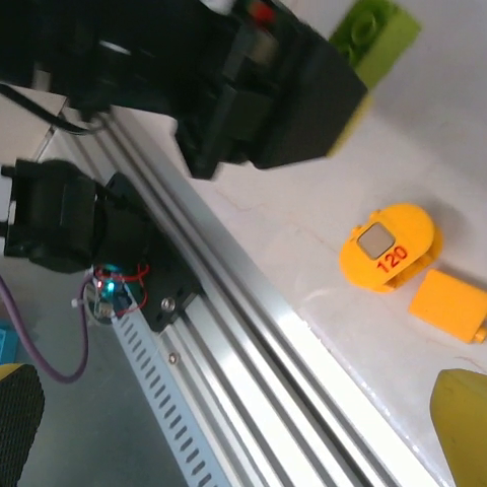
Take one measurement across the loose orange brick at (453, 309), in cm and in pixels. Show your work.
Physical size ≈ 3.1 cm
Opposite edges: (443, 330), (468, 283)
Apparent size = sqrt((468 - 443)^2 + (330 - 283)^2) = 53 px
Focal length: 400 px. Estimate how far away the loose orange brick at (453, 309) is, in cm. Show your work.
Distance from the camera = focal length * physical size / apparent size = 400 * 3.1 / 53 = 23.4 cm
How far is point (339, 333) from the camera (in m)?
0.29
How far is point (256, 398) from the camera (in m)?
0.32
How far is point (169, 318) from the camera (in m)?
0.38
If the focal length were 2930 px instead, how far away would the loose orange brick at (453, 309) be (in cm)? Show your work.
Distance from the camera = focal length * physical size / apparent size = 2930 * 3.1 / 53 = 171.4 cm
